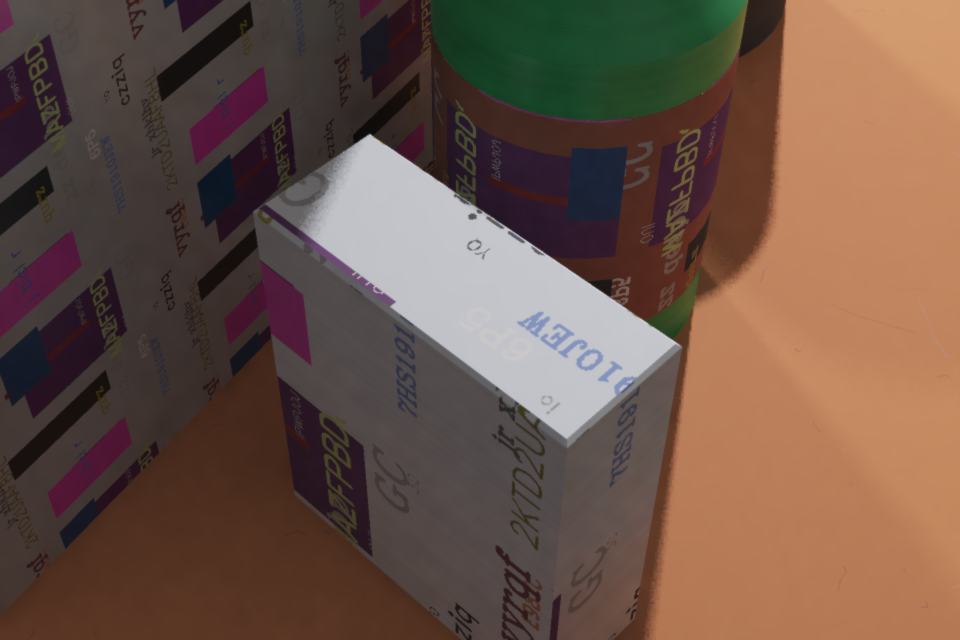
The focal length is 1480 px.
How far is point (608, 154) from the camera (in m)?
0.284
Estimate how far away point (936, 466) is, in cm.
31.9
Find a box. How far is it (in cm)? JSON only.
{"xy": [463, 402], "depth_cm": 23.2}
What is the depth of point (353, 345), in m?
0.250
